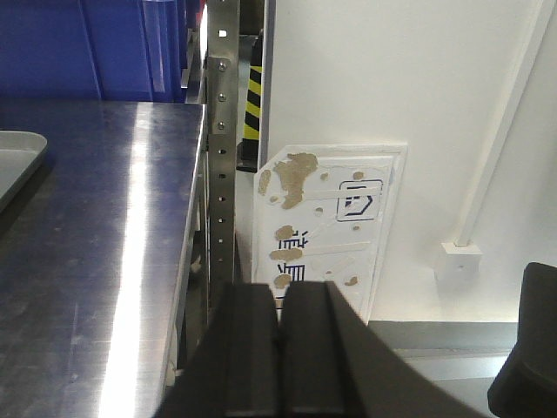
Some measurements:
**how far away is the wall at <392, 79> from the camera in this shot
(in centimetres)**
83.1 centimetres

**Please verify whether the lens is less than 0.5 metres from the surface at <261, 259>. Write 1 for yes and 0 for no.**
0

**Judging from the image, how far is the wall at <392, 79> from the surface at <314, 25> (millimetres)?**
184 millimetres

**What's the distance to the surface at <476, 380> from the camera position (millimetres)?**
1249 millimetres

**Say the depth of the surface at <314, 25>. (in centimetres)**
77.5 centimetres

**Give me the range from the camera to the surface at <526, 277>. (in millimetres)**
668 millimetres

